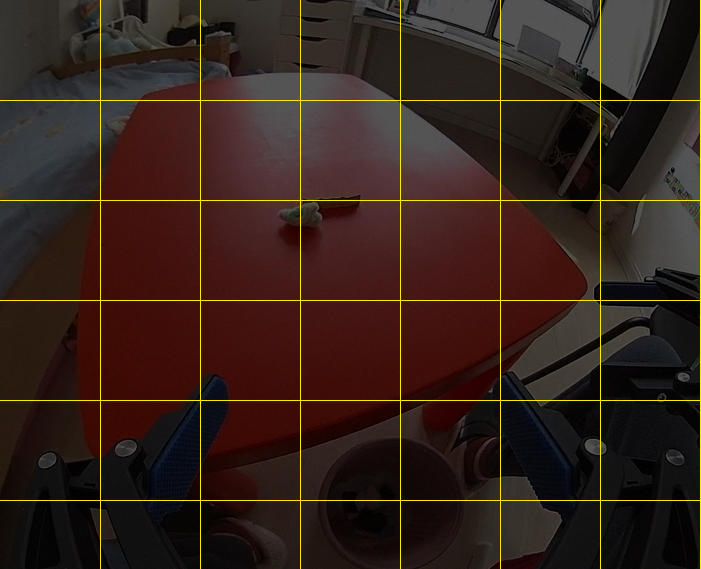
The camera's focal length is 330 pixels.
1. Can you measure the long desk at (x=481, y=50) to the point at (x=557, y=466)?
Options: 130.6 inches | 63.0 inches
63.0 inches
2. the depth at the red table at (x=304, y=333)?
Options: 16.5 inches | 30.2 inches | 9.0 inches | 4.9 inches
9.0 inches
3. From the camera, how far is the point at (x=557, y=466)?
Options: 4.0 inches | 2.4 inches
2.4 inches
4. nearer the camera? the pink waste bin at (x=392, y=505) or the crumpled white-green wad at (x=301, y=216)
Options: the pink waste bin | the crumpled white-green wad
the crumpled white-green wad
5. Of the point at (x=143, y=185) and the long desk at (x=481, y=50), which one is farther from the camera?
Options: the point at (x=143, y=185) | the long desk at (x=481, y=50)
the long desk at (x=481, y=50)
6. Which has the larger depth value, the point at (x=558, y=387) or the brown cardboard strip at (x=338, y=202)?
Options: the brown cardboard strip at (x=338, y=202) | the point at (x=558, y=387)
the point at (x=558, y=387)
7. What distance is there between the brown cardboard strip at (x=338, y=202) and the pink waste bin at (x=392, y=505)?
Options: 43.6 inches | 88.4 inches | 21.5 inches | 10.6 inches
21.5 inches
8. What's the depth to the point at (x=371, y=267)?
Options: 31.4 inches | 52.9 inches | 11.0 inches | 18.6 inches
11.0 inches
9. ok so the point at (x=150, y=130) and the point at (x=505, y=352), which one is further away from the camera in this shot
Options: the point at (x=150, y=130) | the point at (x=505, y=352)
the point at (x=150, y=130)
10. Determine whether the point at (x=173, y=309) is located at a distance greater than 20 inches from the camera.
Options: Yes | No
No
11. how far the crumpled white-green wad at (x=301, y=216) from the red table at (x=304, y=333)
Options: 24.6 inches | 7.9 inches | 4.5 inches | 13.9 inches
4.5 inches
